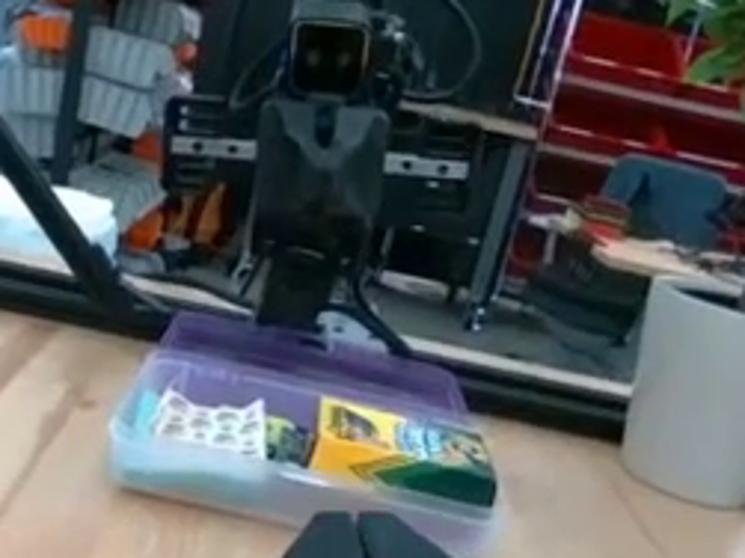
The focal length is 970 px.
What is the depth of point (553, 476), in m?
0.667
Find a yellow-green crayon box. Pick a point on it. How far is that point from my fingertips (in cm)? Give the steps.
Where the fingertips would meet: at (351, 548), depth ~ 10.9 cm
Yellow-green crayon box: at (402, 452), depth ~ 51.5 cm
Forward = object depth - fingertip depth = 51.5 - 10.9 = 40.6 cm
Right of the fingertips ~ 6.6 cm
Down from the fingertips ~ 1.8 cm
Straight-line distance = sqrt(forward**2 + right**2 + down**2) = sqrt(40.6**2 + 6.6**2 + 1.8**2) = 41.2 cm
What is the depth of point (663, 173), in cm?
340.7
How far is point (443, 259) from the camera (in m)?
4.124
